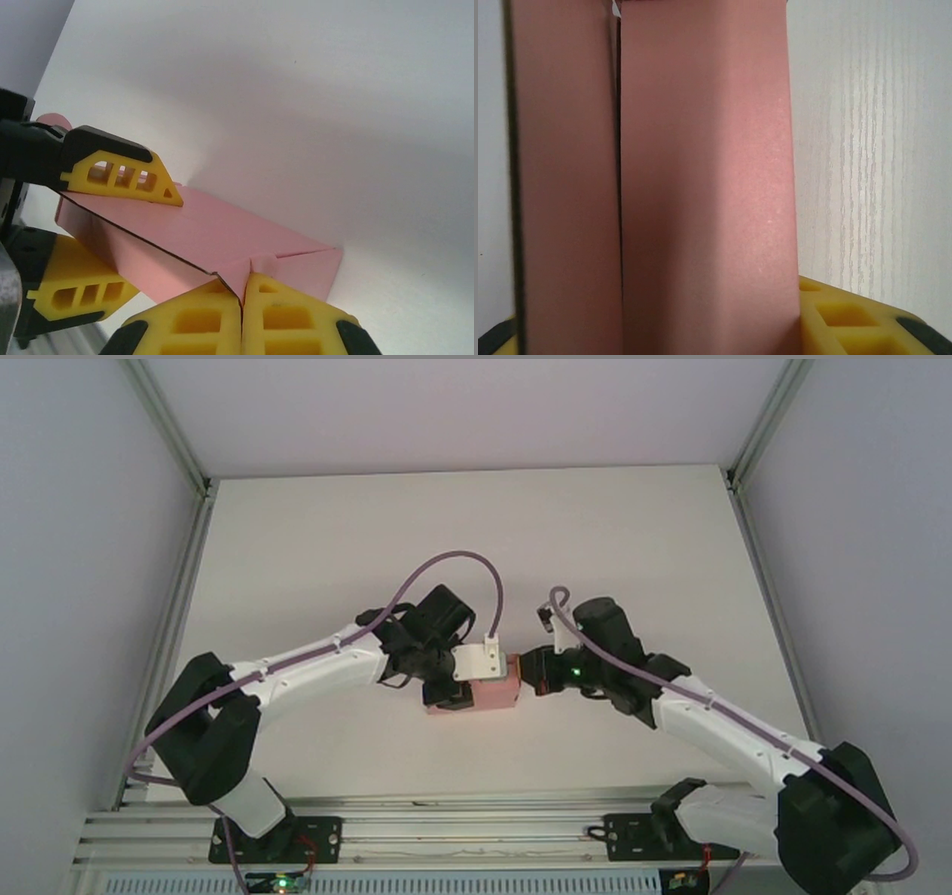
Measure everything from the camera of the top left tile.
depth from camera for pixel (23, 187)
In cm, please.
The depth is 15.5 centimetres.
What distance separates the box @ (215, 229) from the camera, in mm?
Roughly 125 millimetres.
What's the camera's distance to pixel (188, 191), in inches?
Maybe 9.3 inches.
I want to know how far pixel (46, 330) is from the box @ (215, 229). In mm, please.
Roughly 91 millimetres.
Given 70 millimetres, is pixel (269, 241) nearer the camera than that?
no
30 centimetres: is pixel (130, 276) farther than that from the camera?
no
